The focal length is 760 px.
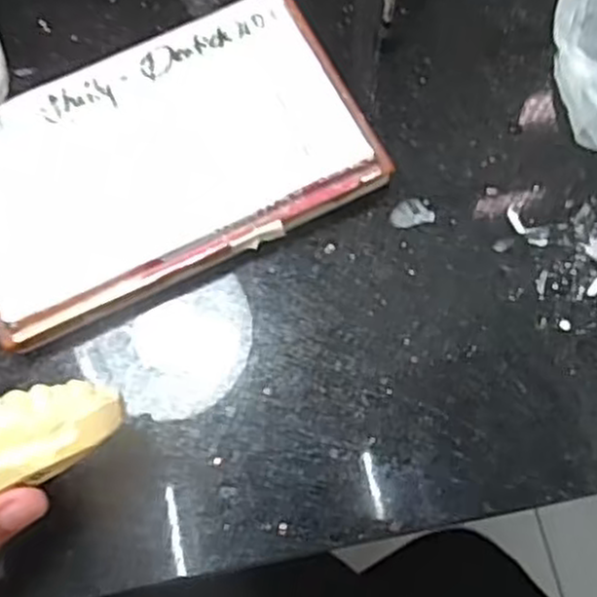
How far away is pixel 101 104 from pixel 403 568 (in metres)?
0.449

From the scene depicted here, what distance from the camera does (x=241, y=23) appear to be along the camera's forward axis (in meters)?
0.293

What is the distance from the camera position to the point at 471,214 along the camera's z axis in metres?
0.292

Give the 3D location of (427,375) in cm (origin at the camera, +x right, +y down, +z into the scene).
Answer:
(4.5, 2.7, 27.5)

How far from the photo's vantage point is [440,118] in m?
0.304

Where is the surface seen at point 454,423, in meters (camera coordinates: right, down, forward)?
(0.054, 0.043, 0.270)

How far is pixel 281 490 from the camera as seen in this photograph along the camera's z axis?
0.264 m

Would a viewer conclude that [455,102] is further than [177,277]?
Yes

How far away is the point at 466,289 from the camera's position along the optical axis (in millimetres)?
284

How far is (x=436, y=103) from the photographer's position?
306 mm

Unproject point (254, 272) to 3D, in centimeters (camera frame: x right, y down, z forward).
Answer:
(-1.7, -1.0, 28.5)

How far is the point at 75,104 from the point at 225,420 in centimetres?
13.2

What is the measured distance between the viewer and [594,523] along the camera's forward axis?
953 mm

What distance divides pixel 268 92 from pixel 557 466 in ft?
0.553

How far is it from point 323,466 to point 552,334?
0.095 metres

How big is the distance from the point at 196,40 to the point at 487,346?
0.160 meters

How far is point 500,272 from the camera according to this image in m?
0.285

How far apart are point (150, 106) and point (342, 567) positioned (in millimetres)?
423

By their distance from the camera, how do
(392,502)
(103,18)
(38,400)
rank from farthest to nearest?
(103,18)
(392,502)
(38,400)

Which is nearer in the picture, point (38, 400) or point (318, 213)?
point (38, 400)

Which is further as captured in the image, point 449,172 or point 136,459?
point 449,172

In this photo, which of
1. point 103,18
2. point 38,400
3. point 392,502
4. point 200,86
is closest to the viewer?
point 38,400

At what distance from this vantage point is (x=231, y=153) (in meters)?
0.280
